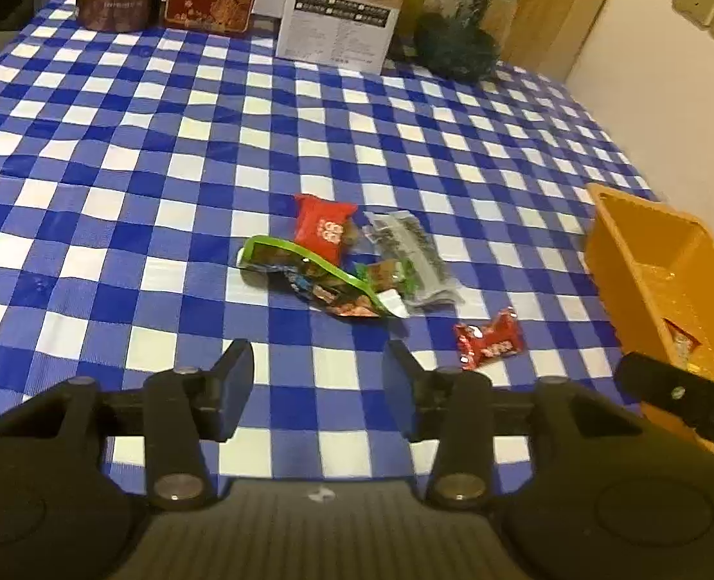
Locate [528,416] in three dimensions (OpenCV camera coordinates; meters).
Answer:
(0.036, 0.027, 0.094)

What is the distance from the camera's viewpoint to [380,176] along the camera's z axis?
17.07 inches

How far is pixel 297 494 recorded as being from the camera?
0.06 m

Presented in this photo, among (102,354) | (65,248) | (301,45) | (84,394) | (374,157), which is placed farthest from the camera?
(301,45)

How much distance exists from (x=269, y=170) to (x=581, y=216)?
349mm

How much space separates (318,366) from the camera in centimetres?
29.4

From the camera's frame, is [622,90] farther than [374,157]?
Yes

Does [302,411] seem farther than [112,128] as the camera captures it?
No

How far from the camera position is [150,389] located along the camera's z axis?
88mm

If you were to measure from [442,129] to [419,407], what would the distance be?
0.48 meters

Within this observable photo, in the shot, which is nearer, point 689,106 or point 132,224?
point 132,224

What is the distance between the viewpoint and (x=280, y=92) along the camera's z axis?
0.48m

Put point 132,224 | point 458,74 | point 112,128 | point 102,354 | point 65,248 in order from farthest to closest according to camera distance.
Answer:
point 458,74, point 112,128, point 132,224, point 65,248, point 102,354

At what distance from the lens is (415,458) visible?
27.4 centimetres

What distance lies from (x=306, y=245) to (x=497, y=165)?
0.29 metres

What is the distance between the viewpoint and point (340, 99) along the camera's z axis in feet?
1.65

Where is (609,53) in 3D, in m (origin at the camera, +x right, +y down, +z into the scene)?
(0.446, -0.388, 0.669)

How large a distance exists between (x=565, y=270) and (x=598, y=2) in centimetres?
57.5

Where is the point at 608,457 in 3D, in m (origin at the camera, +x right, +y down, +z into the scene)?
(0.041, 0.028, 0.067)

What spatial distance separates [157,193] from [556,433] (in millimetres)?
333

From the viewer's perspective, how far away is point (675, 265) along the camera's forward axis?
484 mm

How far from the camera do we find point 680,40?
1.723ft

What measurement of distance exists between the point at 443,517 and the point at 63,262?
297 millimetres
